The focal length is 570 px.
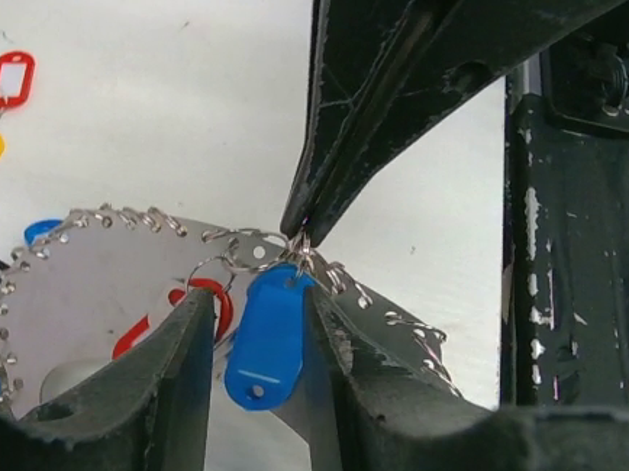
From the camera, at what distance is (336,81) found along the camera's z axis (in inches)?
4.99

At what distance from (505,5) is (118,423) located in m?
0.088

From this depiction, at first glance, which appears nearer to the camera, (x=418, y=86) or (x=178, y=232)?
(x=418, y=86)

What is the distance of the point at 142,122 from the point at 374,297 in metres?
0.187

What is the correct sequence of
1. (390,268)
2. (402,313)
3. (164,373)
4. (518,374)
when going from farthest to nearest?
(390,268) → (518,374) → (402,313) → (164,373)

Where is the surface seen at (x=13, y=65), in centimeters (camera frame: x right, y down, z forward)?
(-17.6, -9.9, 31.3)

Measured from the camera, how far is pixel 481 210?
0.303m

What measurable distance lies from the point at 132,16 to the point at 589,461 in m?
0.379

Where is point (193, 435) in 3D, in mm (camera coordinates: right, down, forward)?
(-21, 35, 97)

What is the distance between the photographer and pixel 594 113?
341mm

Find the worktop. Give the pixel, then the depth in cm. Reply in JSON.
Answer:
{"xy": [154, 54], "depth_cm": 33.6}

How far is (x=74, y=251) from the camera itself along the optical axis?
19.5cm

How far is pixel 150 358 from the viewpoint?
0.306ft

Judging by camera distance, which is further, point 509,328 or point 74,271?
point 509,328

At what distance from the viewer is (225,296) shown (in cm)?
18.1

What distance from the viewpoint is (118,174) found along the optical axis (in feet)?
0.926

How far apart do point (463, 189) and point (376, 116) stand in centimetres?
19.0

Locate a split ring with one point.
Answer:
[254, 249]

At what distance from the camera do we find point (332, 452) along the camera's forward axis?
84 millimetres
